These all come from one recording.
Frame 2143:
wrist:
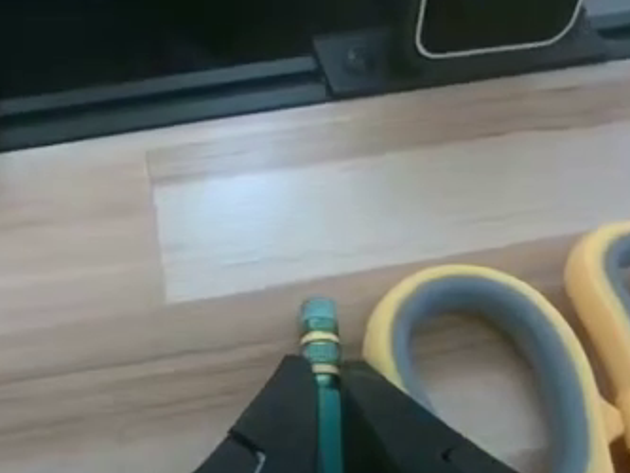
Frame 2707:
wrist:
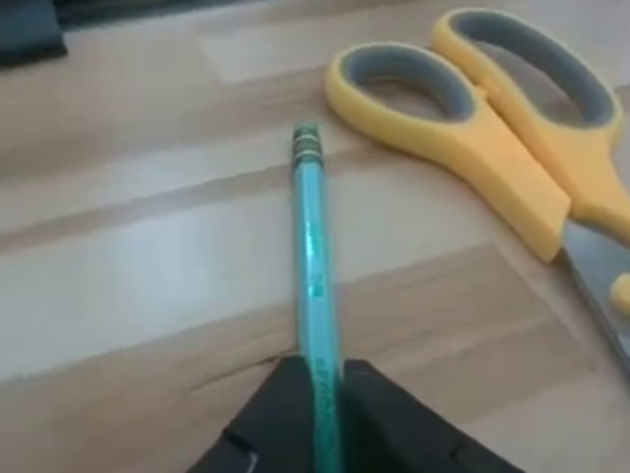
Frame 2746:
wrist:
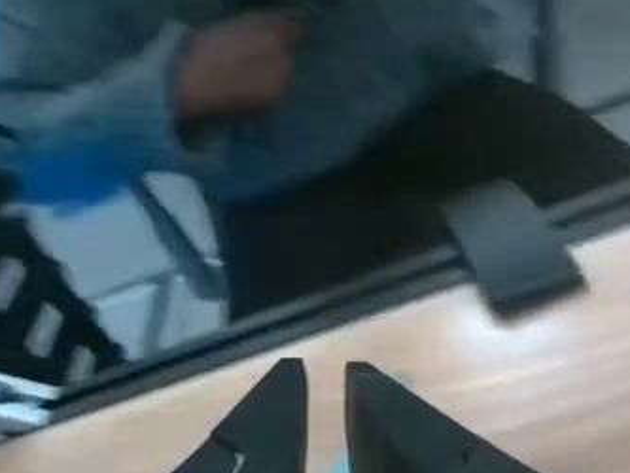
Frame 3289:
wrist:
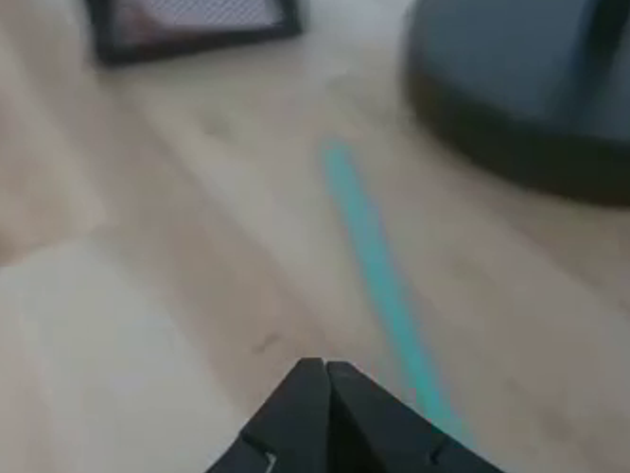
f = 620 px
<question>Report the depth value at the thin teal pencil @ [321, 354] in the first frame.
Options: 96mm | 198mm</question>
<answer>96mm</answer>
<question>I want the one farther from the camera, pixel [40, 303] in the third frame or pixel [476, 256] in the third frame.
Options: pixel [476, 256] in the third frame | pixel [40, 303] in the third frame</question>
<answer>pixel [40, 303] in the third frame</answer>
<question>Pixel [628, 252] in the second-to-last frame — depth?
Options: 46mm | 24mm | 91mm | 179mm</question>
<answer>179mm</answer>
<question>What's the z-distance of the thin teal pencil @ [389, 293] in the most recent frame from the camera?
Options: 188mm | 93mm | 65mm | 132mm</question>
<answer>188mm</answer>
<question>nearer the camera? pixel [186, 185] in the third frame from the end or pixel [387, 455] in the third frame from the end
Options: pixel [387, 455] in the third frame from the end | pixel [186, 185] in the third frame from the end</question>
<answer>pixel [387, 455] in the third frame from the end</answer>
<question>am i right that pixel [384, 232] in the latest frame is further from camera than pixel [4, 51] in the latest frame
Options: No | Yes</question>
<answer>No</answer>
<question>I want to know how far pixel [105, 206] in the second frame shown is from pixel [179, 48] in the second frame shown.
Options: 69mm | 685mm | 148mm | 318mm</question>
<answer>69mm</answer>
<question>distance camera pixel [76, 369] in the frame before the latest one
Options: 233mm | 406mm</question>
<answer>406mm</answer>
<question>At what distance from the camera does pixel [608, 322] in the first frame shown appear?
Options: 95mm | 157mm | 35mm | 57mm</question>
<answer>95mm</answer>
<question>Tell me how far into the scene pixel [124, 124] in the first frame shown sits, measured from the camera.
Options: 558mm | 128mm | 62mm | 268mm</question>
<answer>128mm</answer>
